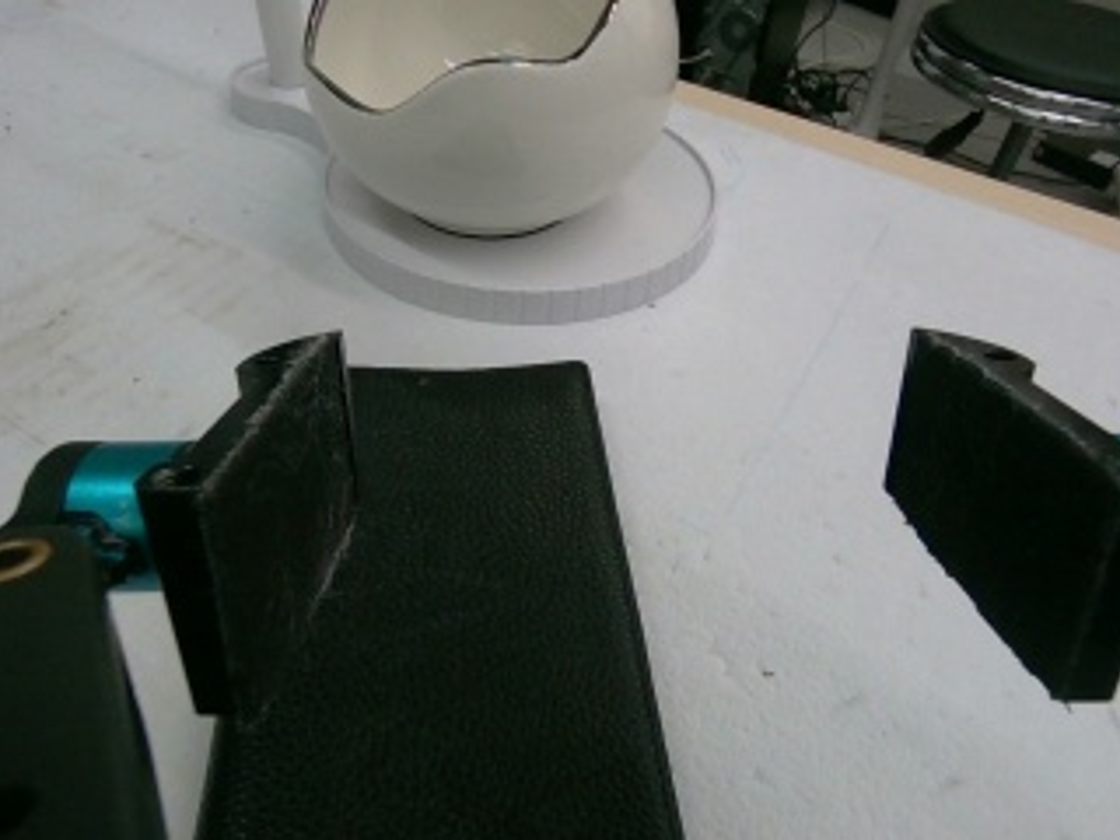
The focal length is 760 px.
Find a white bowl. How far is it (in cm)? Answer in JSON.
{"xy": [495, 99], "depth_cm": 22.3}
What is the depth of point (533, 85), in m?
0.222
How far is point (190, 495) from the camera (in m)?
0.071
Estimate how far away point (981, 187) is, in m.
0.411
